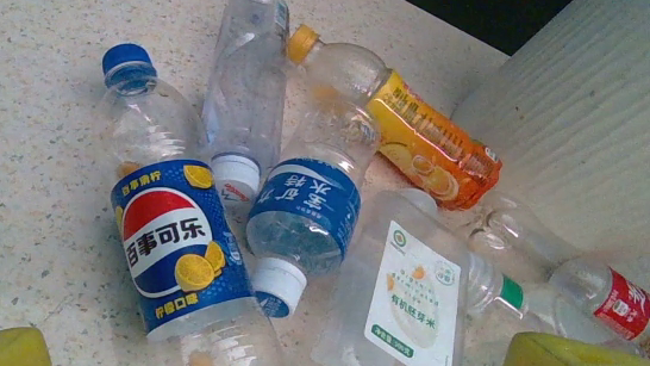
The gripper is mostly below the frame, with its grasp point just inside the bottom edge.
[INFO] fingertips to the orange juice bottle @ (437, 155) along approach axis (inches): 10.8
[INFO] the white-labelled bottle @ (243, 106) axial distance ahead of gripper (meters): 0.225
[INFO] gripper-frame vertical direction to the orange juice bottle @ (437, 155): down
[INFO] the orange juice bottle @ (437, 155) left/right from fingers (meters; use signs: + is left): -0.129
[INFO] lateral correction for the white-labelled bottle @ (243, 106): left
